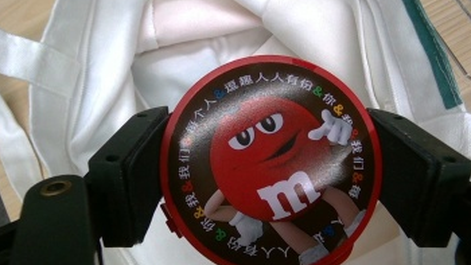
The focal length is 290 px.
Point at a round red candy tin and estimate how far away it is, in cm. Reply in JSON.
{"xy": [272, 164], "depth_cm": 8.4}
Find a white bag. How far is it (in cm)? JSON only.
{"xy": [151, 24], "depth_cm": 22.6}
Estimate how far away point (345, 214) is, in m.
0.083
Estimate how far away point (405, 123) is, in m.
0.092
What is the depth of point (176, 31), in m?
0.231
